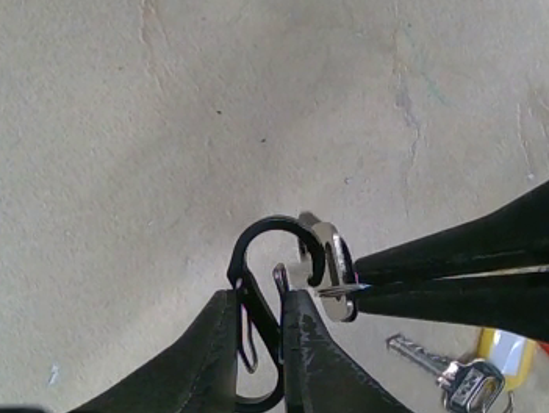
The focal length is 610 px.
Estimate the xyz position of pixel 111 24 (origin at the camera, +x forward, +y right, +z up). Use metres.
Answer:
(0.193, -0.051, 0.057)

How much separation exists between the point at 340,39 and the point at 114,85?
7.9 centimetres

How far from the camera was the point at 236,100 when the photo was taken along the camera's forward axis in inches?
8.10

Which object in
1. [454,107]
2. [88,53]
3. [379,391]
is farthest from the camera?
[454,107]

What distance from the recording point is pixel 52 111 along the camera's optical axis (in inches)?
7.46

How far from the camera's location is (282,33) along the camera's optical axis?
20.9cm

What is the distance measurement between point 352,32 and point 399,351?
0.392ft

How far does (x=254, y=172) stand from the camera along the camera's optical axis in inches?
8.23

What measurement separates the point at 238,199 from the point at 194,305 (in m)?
0.039

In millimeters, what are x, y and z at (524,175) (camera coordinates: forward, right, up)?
(241, 101, 12)

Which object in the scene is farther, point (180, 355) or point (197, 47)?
point (197, 47)

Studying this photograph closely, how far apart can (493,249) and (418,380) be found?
146 millimetres

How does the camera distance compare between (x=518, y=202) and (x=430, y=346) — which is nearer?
(x=518, y=202)

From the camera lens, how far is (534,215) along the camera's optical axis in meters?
0.095

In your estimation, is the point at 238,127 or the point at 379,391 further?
the point at 238,127

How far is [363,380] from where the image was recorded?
0.090 m

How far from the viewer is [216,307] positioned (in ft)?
0.418

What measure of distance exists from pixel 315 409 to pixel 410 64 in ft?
0.560

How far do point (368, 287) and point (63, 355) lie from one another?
0.369ft

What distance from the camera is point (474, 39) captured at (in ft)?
0.756

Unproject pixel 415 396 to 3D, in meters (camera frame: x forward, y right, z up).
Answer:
(0.233, 0.054, -0.073)

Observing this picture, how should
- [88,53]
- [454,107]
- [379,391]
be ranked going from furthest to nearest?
[454,107] > [88,53] > [379,391]

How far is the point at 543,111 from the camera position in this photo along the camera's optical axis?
0.242 metres
